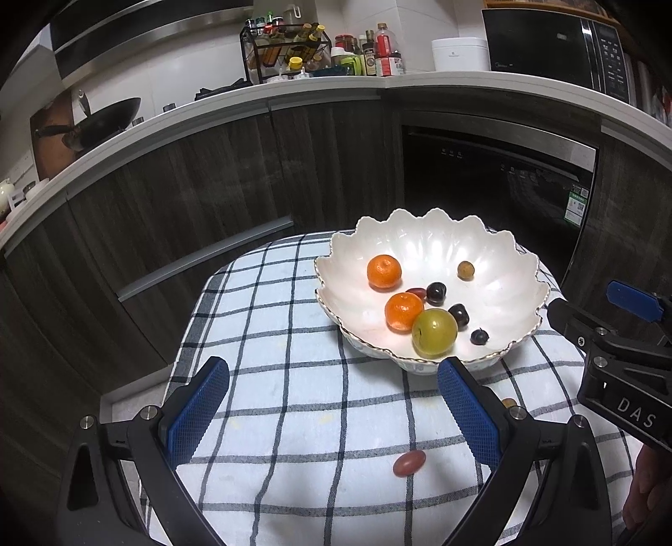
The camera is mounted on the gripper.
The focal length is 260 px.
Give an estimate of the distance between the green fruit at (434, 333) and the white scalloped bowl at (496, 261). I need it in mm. roughly 182 mm
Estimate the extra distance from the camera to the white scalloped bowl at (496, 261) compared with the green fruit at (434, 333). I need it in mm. roughly 87 mm
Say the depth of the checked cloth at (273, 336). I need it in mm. roughly 311 mm
